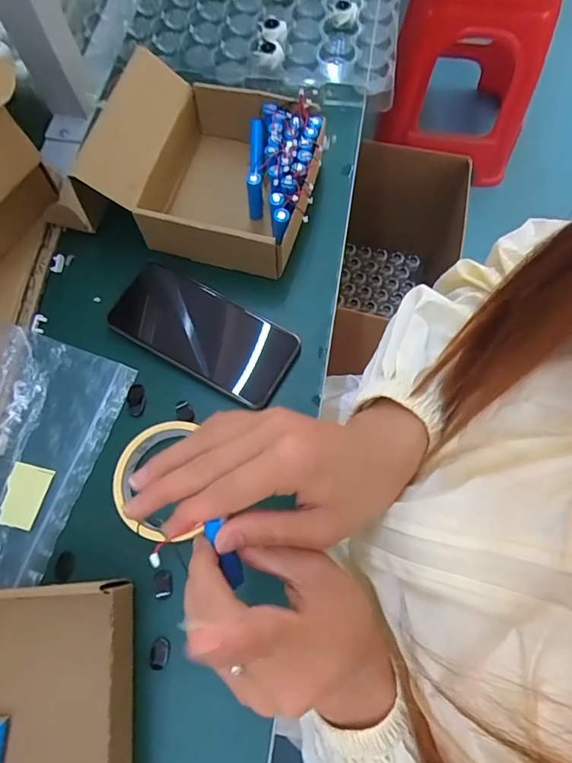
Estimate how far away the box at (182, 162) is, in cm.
44.1
